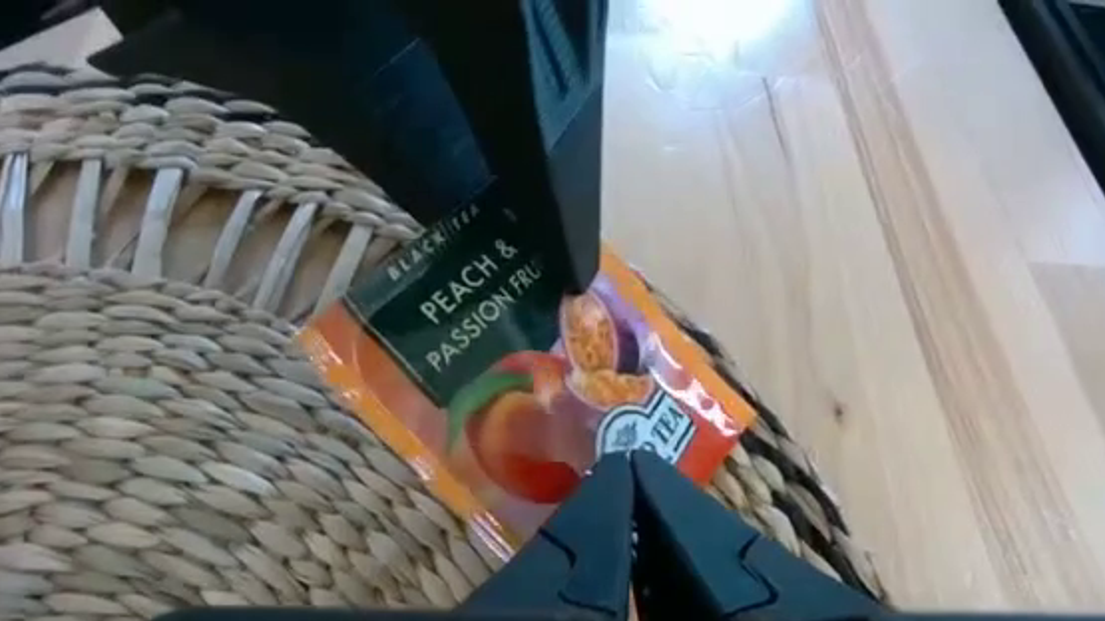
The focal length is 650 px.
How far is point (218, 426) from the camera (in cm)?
13.4
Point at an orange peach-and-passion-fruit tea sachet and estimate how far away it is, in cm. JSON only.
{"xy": [510, 379], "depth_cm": 12.0}
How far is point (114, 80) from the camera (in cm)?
17.1
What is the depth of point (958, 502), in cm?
15.0
